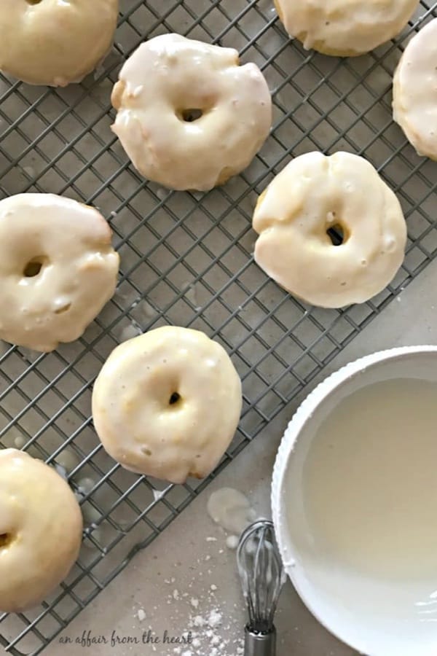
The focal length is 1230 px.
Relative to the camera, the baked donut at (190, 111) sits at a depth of 617 mm.
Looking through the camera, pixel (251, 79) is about 597 mm away.
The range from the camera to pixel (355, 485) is 606 mm.
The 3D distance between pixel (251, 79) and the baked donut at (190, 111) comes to 38 mm.
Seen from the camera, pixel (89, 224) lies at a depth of 594 mm.
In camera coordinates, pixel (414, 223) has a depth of 626 mm.
